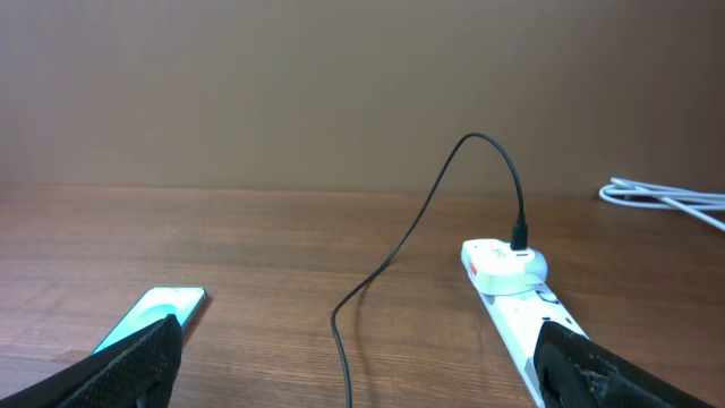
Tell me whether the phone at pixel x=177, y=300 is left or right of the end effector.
left
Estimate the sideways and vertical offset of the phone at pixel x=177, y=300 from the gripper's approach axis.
left by 193mm / down by 182mm
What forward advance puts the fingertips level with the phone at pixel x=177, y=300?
234mm
